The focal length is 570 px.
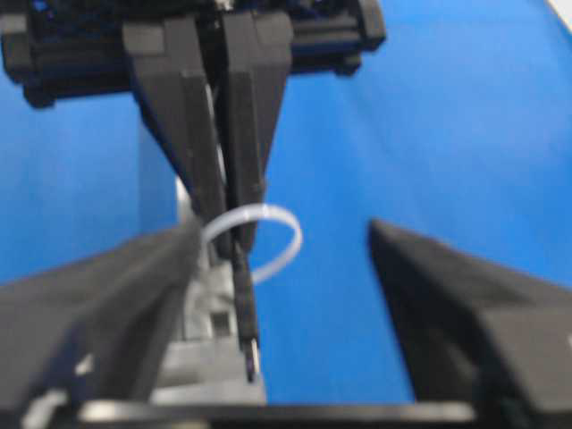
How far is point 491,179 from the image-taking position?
0.315 meters

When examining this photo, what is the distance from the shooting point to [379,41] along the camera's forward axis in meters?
0.224

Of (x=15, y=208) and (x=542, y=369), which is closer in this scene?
(x=542, y=369)

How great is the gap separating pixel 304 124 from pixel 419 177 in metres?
0.073

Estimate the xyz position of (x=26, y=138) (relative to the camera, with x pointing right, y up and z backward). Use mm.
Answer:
(-138, 40, -314)

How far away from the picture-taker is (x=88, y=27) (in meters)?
0.198

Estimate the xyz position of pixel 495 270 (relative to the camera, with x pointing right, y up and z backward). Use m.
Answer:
(0.038, -0.010, -0.098)

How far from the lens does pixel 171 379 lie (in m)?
0.212

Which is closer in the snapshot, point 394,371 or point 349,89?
point 394,371

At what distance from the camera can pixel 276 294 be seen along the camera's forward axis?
26.3 centimetres

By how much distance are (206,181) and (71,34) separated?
2.82 inches

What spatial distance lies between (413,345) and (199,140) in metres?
0.101

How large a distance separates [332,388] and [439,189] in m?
0.129

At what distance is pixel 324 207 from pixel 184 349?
0.370 feet

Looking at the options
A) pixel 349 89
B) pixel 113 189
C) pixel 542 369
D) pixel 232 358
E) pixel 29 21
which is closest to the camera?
pixel 542 369

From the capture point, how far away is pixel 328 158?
31.7cm

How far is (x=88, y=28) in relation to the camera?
0.198 m

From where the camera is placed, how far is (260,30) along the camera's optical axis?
0.197 meters

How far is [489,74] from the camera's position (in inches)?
14.65

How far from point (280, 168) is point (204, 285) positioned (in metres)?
0.104

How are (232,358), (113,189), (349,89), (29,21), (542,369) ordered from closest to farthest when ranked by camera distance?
(542,369) < (29,21) < (232,358) < (113,189) < (349,89)

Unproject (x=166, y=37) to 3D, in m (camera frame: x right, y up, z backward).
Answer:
(-0.036, 0.057, -0.188)

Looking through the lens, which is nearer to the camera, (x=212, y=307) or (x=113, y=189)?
(x=212, y=307)
